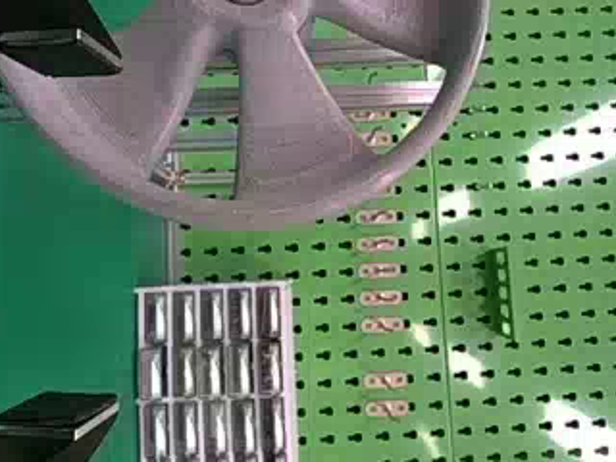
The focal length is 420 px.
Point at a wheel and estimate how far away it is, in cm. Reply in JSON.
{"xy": [310, 168], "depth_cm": 25.1}
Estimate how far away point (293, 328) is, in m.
0.756
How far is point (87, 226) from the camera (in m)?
0.501
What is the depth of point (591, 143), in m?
0.796
